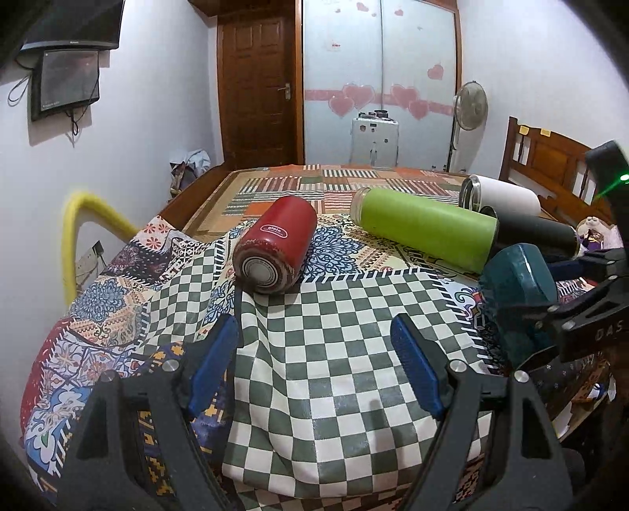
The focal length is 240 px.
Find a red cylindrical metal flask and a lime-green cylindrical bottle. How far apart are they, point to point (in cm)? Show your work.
Red cylindrical metal flask: pixel (269, 254), depth ≈ 18.6 cm
Lime-green cylindrical bottle: pixel (455, 235), depth ≈ 21.6 cm
Difference across the image ≈ 17.8 cm
Depth difference = 21.6 - 18.6 = 3.0 cm
Straight-line distance = √(difference across the image² + depth difference²) = √(17.8² + 3.0²) = 18.1 cm
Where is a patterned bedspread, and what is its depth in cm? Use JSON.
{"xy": [315, 419], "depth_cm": 11.8}
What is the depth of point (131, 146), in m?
1.013
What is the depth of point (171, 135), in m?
1.464
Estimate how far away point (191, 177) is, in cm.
157.2
